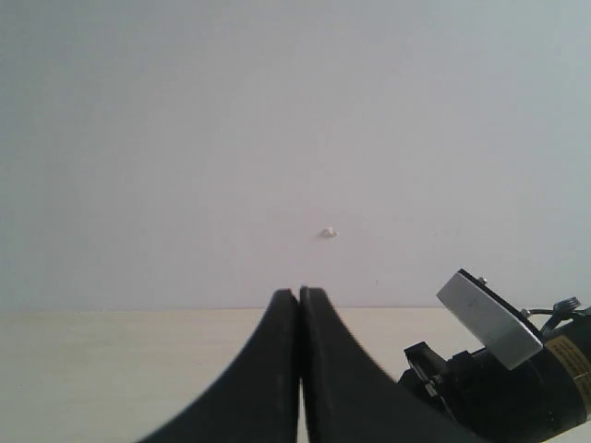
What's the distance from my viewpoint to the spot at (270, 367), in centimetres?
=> 7.9 centimetres.
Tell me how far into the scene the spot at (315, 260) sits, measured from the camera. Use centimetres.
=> 72.8 centimetres.
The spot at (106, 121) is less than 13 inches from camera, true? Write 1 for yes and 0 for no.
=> 0
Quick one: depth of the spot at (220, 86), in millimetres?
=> 645 millimetres.
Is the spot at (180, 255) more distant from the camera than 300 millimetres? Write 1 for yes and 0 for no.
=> 1
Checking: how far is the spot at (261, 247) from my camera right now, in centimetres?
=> 71.3 centimetres.
